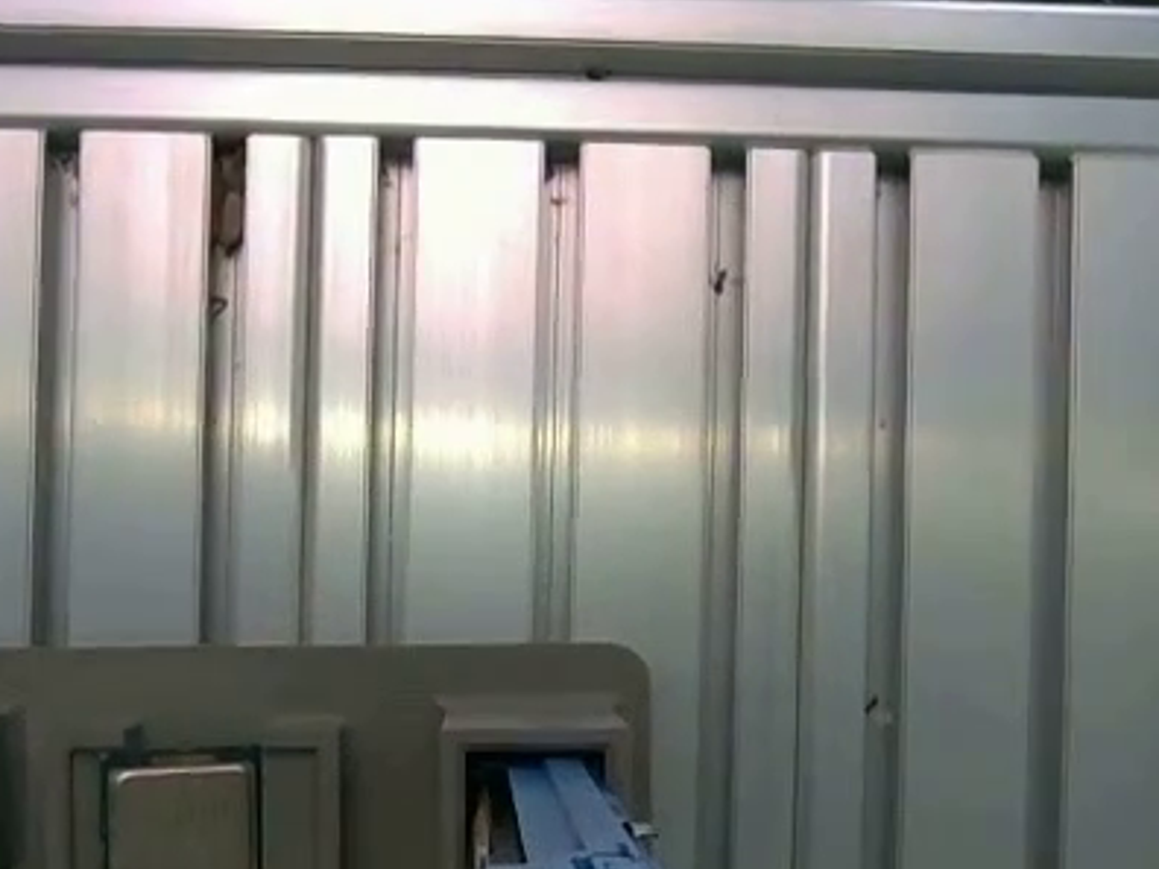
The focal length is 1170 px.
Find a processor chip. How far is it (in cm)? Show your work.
Position in the image: (179, 835)
Endpoints: (106, 830), (256, 830)
Size in the image = 256 - 106 = 150 px
True size ≈ 3.2 cm
Depth = focal length · true size / size in the image = 1170 · 3.2 / 150 = 25.0 cm
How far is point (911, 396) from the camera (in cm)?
27.7
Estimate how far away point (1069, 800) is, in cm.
27.7
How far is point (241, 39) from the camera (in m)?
0.28
